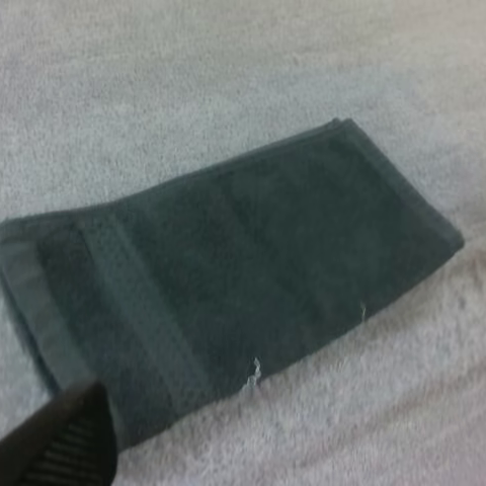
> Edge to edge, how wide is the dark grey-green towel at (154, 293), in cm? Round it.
~13 centimetres
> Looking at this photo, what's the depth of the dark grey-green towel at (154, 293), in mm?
~345 millimetres
